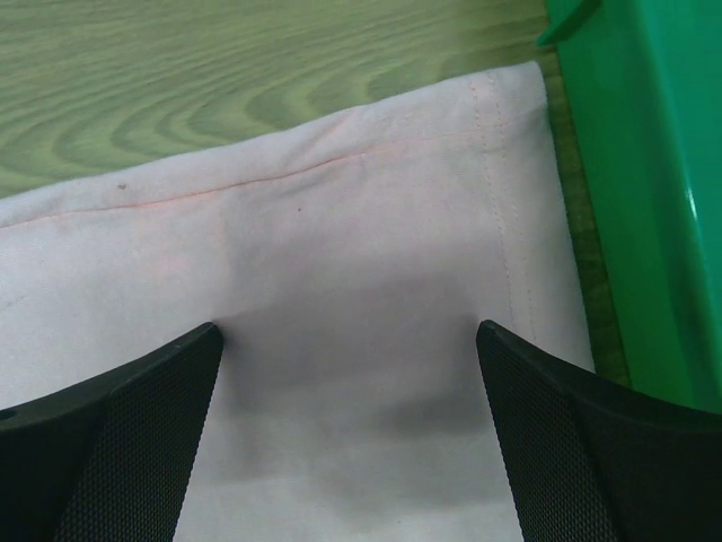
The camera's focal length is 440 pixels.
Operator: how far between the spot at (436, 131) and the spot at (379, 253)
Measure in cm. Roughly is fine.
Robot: approx 4 cm
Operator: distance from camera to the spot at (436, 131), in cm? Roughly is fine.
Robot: Maybe 14 cm.
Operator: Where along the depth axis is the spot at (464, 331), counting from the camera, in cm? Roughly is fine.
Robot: 15 cm from the camera.
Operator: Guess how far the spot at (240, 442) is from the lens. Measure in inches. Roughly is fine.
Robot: It's about 6 in away.
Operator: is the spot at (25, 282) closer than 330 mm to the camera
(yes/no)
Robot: Yes
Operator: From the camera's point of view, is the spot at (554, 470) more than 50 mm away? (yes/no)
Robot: Yes
